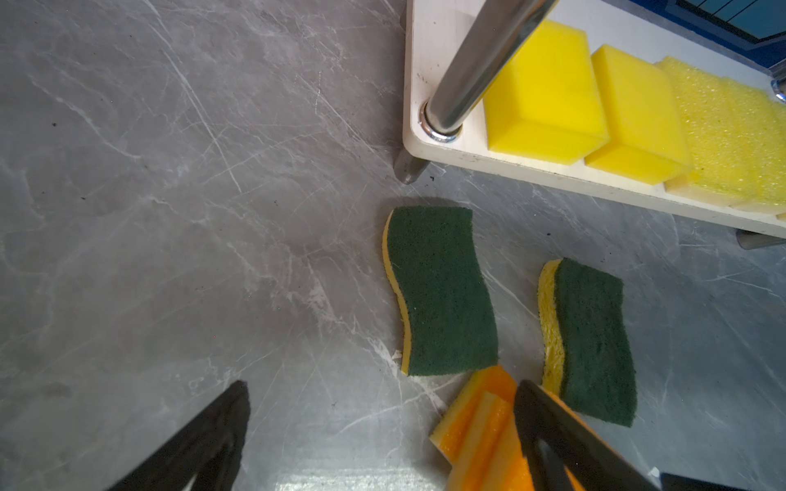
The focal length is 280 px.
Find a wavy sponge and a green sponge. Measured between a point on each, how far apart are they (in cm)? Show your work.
Wavy sponge: pixel (588, 374), depth ≈ 21.2 cm
Green sponge: pixel (432, 268), depth ≈ 19.7 cm
Offset across the image ≈ 14.5 cm
Depth offset = 21.2 − 19.7 = 1.5 cm
Total distance = √(offset across the image² + depth offset²) = √(14.5² + 1.5²) = 14.6 cm
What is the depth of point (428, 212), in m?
0.208
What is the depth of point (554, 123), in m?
0.164
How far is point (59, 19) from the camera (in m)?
0.195
